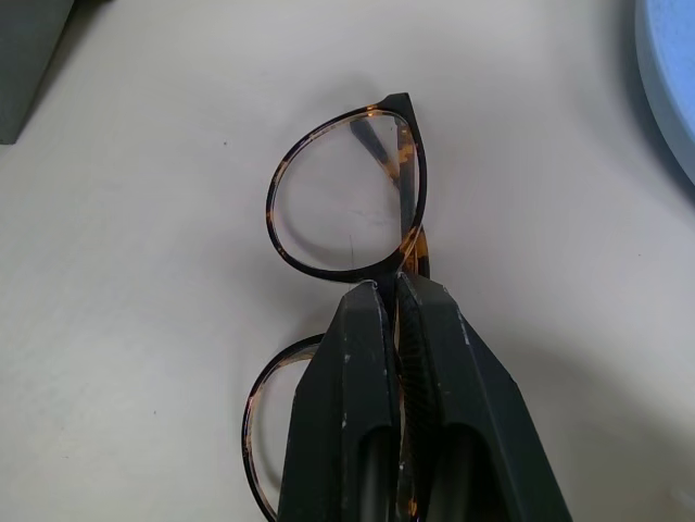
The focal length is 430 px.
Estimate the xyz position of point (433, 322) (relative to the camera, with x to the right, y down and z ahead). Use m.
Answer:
(0.015, 0.010, 0.072)

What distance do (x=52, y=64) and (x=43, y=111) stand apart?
0.064 feet

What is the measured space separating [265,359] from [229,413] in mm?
18

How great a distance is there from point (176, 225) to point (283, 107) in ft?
0.171

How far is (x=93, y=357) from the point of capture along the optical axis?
0.417 feet

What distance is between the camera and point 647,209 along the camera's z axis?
0.125 meters

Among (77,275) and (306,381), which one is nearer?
(306,381)

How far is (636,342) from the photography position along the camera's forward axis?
11.6 centimetres

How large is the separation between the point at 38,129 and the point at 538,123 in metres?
0.168

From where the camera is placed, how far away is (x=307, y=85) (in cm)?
14.3

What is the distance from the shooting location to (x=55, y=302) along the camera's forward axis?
0.132m

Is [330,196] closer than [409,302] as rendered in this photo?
No

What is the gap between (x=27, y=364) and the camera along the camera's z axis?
0.417ft

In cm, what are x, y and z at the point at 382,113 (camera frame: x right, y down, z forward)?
(1.3, -4.7, 13.7)

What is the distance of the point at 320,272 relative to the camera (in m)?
0.126

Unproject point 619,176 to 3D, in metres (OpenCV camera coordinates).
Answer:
(0.084, -0.025, 0.128)

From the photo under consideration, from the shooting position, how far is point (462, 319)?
2.91 inches

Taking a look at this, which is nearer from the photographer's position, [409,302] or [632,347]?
[409,302]

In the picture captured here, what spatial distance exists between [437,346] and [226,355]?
2.99 inches

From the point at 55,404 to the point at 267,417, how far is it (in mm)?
63

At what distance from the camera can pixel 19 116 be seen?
14.8 centimetres
